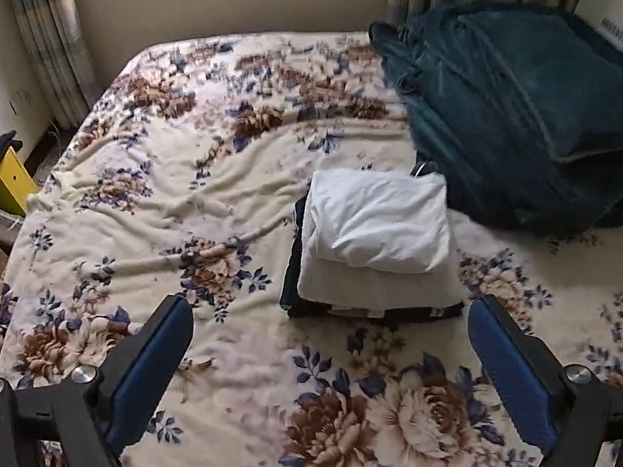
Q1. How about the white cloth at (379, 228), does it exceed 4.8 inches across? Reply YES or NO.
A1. YES

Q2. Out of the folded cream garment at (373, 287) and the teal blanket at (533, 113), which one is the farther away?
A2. the teal blanket

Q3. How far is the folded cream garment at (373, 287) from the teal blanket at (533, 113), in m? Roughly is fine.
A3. ~0.54 metres

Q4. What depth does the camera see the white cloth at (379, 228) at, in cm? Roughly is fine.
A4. 56 centimetres from the camera.

